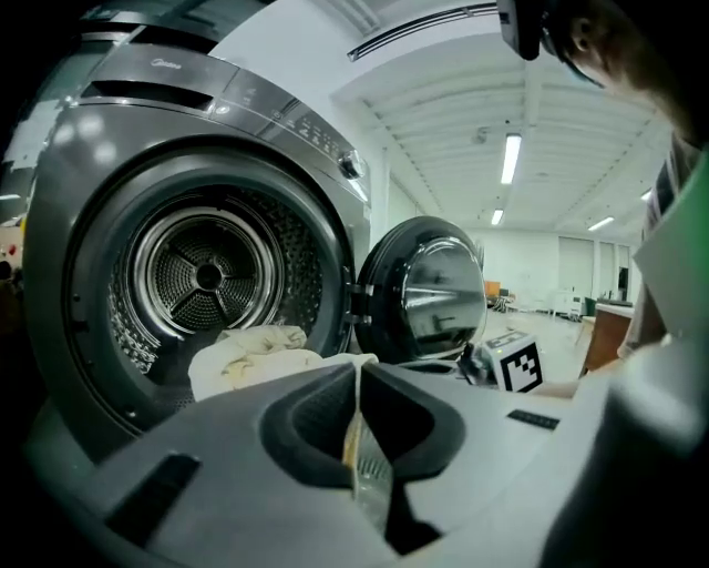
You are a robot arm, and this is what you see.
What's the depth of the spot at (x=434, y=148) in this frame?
Around 2.061 m.

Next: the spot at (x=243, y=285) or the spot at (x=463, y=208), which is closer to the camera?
The spot at (x=243, y=285).

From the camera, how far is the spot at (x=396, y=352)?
Around 0.366 m.

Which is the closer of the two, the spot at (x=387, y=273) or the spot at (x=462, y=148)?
The spot at (x=387, y=273).

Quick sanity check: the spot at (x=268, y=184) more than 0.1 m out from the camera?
Yes.

